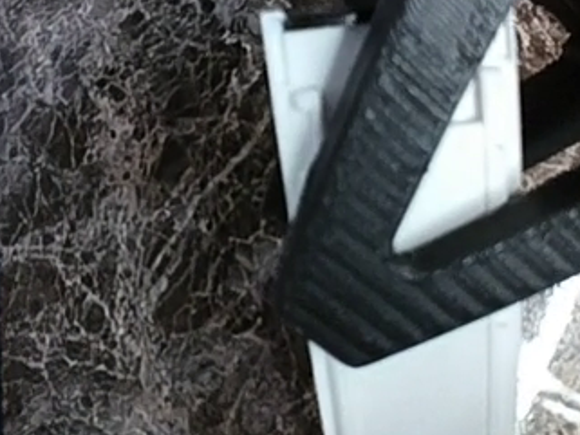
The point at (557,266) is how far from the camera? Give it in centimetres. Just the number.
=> 6.5
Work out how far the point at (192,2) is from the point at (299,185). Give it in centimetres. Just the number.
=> 12.1
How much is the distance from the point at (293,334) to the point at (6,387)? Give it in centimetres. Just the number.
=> 8.2
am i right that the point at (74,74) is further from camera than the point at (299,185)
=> Yes.
